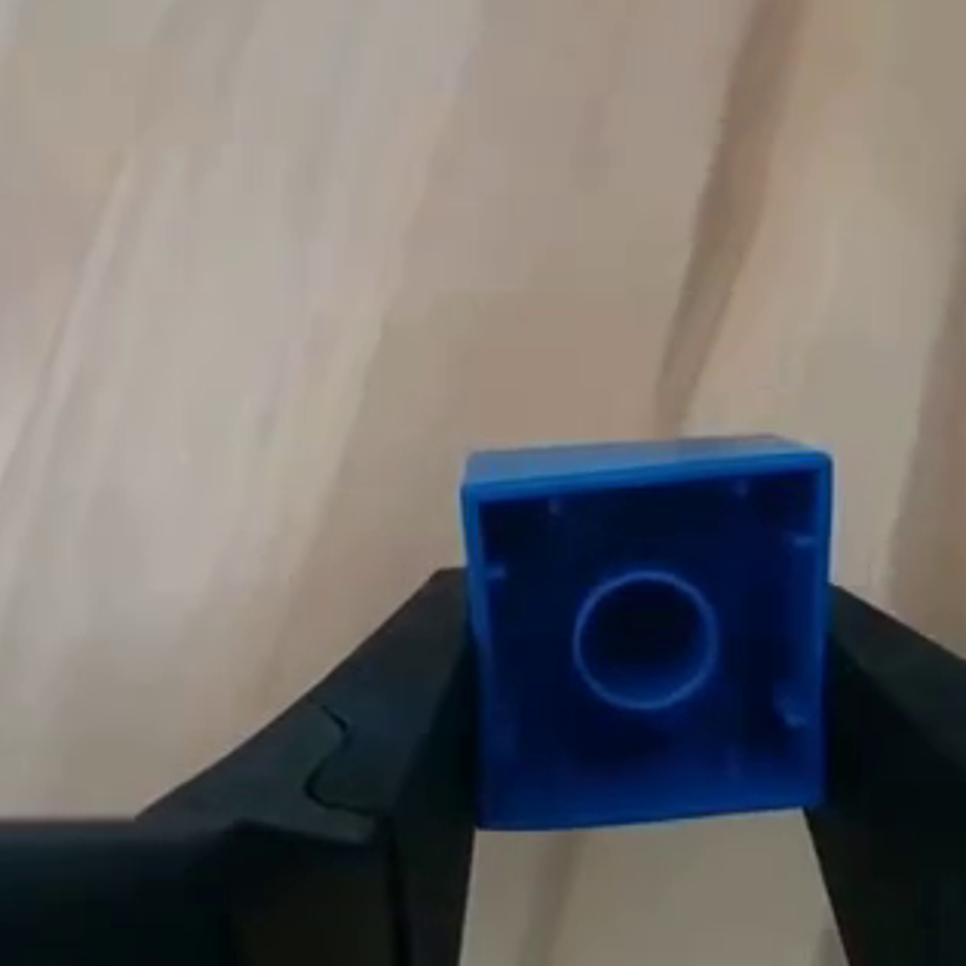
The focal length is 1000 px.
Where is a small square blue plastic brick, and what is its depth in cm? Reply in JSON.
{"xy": [645, 544], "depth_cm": 8.9}
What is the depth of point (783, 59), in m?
0.178
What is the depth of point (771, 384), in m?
0.169
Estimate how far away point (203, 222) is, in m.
0.155
